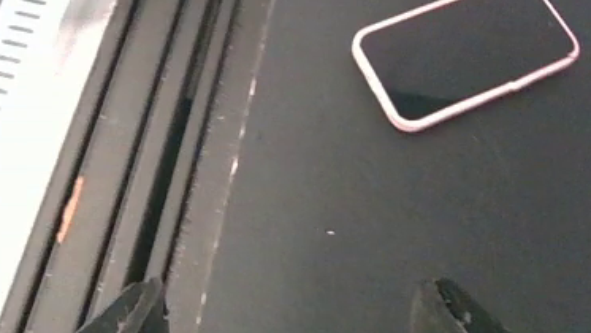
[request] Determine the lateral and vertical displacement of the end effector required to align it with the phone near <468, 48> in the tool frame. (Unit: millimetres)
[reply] 124 right and 84 down
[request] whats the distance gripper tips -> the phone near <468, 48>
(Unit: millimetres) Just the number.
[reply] 362
